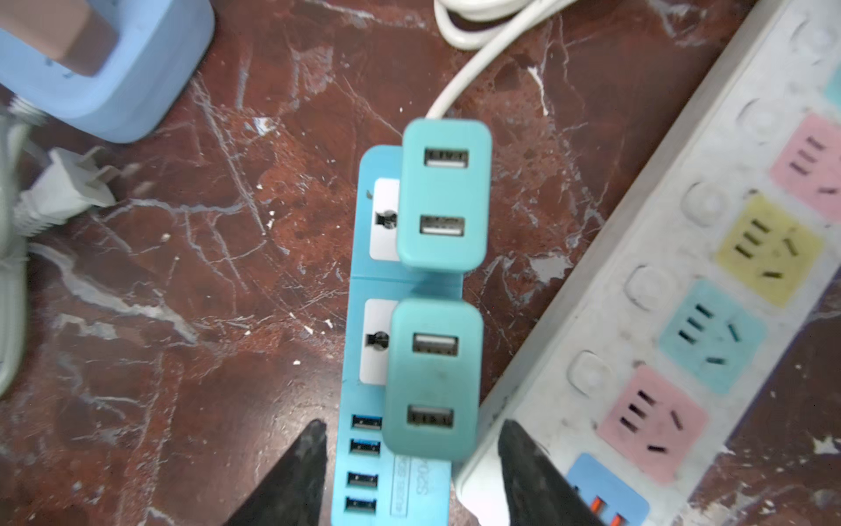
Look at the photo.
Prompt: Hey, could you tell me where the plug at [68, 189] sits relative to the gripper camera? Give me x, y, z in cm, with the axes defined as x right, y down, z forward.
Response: (-17.2, -3.6, 14.9)

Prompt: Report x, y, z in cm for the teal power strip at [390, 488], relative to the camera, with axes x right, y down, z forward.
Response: (-0.8, 8.7, 12.3)

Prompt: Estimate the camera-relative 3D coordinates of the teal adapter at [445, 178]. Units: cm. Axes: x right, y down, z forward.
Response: (1.0, -2.3, 8.3)

